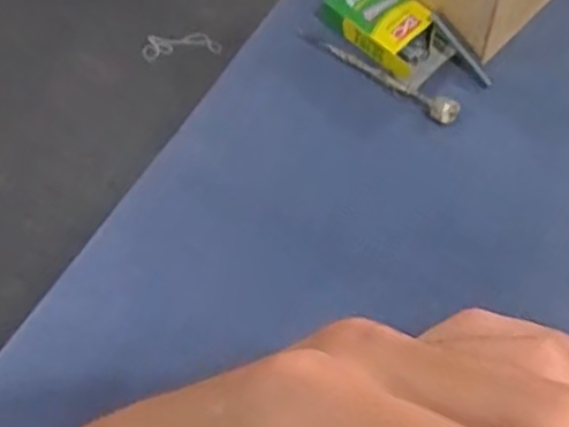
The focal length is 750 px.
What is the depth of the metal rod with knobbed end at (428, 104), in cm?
83.5
